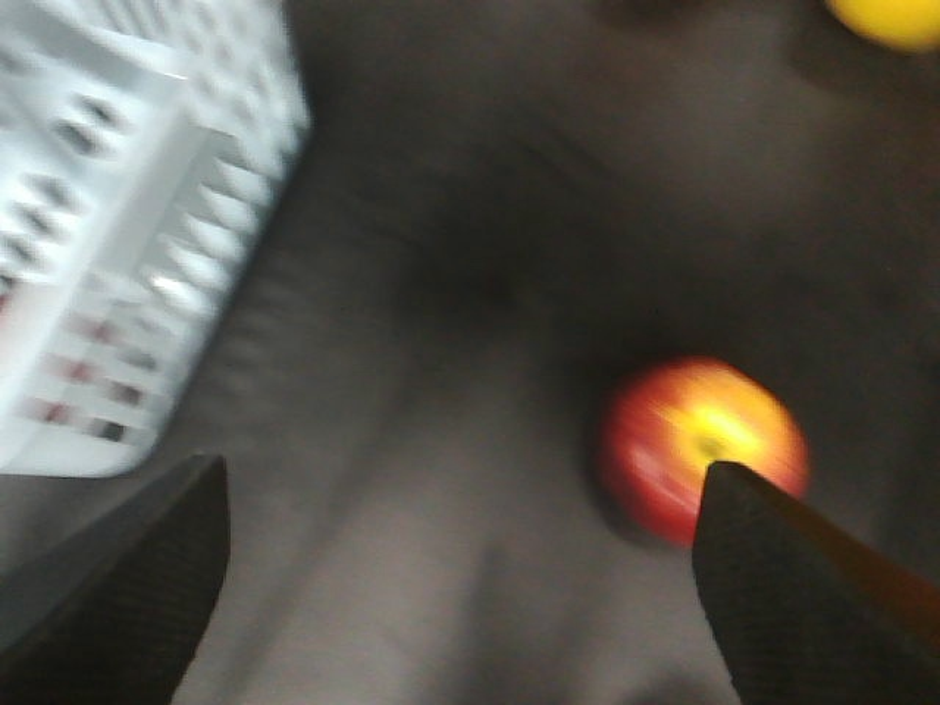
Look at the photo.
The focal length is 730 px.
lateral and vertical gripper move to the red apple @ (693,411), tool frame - Right 10 centimeters; down 7 centimeters
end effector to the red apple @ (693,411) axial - 17 centimeters
